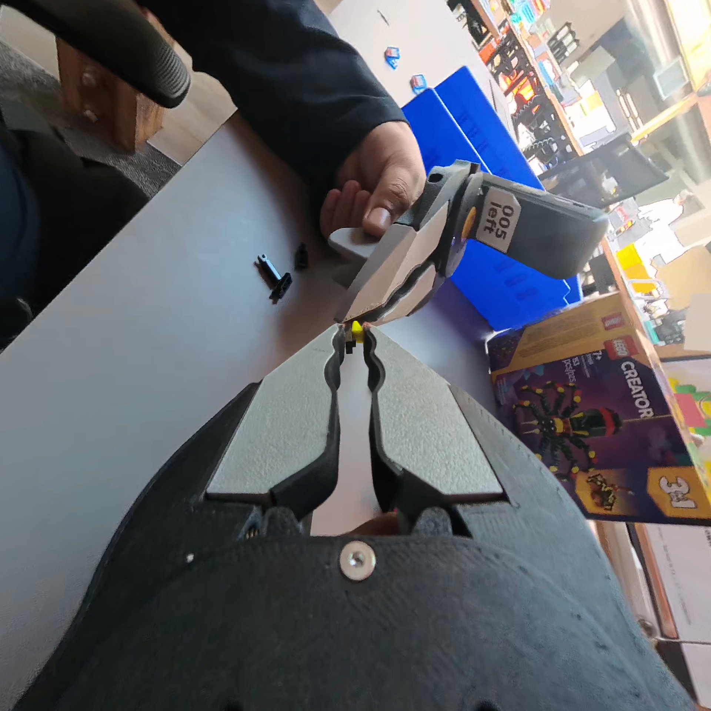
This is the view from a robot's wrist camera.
Prompt: For this image, determine the depth of the surface at 325,298.
Response: The range from the camera to the surface at 325,298 is 239mm.

Prompt: Of the two, the surface at 123,294 and the surface at 704,516, which is closest to the camera?
Response: Between the surface at 123,294 and the surface at 704,516, the lens is nearest to the surface at 123,294.

Prompt: Give me the depth of the surface at 501,27.
Response: The surface at 501,27 lies at roughly 4454mm from the camera.

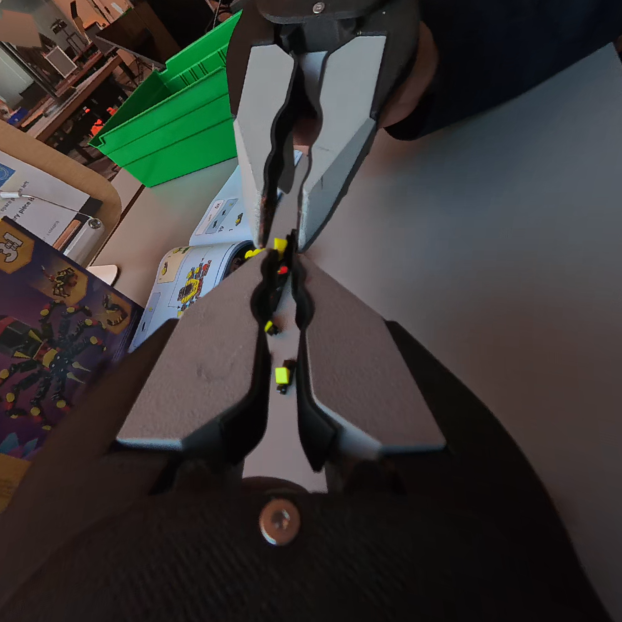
Prompt: For this image, determine the depth of the surface at 104,617.
Response: The range from the camera to the surface at 104,617 is 42mm.

Prompt: Of the two, the surface at 205,97 and the surface at 277,104, which is closest to the camera?
Response: Between the surface at 205,97 and the surface at 277,104, the lens is nearest to the surface at 277,104.

Prompt: Give me the depth of the surface at 510,377.
Response: The surface at 510,377 lies at roughly 165mm from the camera.

